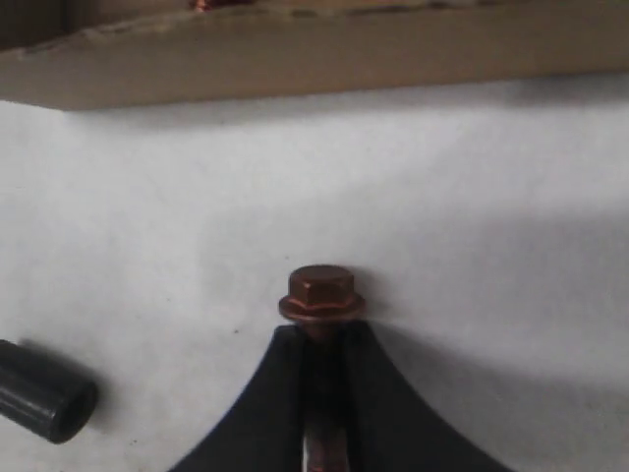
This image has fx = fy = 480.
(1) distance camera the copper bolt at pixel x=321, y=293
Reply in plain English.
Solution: In this image, the depth of the copper bolt at pixel x=321, y=293 is roughly 10.4 centimeters.
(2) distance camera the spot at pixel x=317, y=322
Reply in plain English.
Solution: In this image, the depth of the spot at pixel x=317, y=322 is roughly 10.2 centimeters.
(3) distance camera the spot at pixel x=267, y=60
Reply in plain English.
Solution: In this image, the depth of the spot at pixel x=267, y=60 is roughly 8.5 centimeters.
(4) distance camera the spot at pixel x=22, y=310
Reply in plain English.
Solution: In this image, the depth of the spot at pixel x=22, y=310 is roughly 13.6 centimeters.
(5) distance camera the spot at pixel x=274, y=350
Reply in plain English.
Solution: In this image, the depth of the spot at pixel x=274, y=350 is roughly 10.2 centimeters.
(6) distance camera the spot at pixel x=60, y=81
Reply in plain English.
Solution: In this image, the depth of the spot at pixel x=60, y=81 is roughly 9.4 centimeters.
